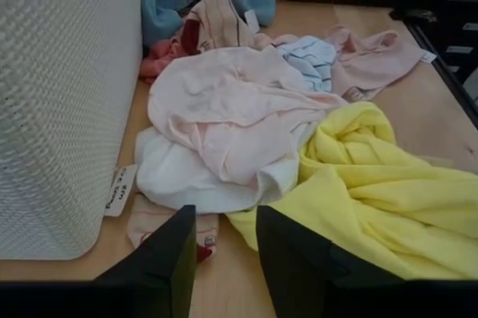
the white garment at (307, 53) left-right relation to gripper = Right
forward distance from fingertips along the gripper's axis to the yellow garment at (402, 210) = 6.7 cm
end effector to the white garment at (307, 53) axial = 34.5 cm
